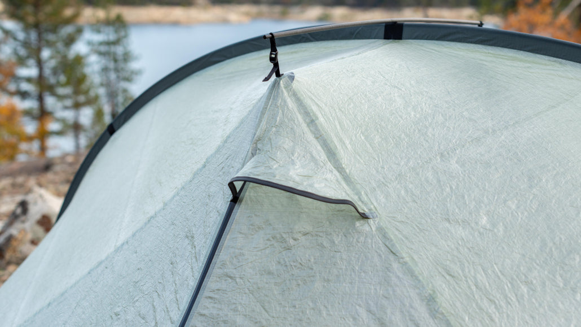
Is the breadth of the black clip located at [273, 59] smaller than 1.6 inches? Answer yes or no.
yes
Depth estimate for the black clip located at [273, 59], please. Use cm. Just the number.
110.8
